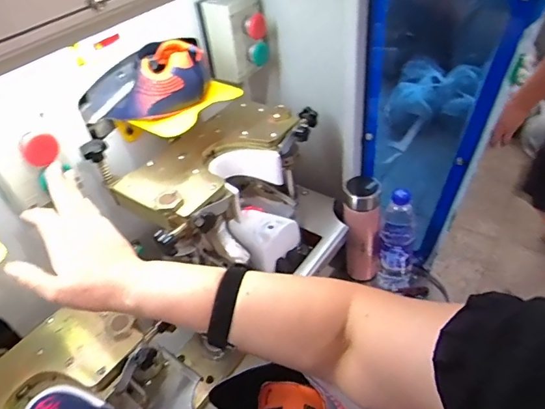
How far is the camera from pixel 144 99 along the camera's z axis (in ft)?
1.83

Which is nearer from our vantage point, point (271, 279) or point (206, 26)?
point (271, 279)

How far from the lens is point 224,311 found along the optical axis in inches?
16.73

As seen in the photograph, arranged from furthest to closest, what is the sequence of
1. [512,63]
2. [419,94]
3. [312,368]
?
[419,94], [512,63], [312,368]

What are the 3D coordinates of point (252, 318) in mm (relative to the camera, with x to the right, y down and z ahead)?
(-18, 104, 387)

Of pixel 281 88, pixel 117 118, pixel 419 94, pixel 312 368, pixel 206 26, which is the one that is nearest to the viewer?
pixel 312 368

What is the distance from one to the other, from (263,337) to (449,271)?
5.337 feet

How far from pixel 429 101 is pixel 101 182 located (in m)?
2.54

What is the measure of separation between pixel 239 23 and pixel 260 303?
18.26 inches

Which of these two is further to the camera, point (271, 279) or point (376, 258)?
point (376, 258)

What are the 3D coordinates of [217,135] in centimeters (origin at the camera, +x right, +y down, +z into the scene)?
(-8.7, -10.9, 66.9)

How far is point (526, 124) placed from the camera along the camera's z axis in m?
2.38

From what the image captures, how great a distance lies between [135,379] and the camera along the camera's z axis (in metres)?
0.58

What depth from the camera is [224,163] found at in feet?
2.16

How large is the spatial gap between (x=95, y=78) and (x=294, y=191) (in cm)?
38.3

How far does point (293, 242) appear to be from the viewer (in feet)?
2.33

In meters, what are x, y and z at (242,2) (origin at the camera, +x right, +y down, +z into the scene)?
(-0.048, -0.328, 0.685)

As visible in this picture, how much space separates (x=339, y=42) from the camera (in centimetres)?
63.1

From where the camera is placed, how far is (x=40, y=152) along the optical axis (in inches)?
17.76

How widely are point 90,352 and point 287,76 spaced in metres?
0.57

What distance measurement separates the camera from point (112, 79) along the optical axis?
616 mm

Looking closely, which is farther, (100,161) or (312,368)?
(100,161)

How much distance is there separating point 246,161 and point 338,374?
0.37m
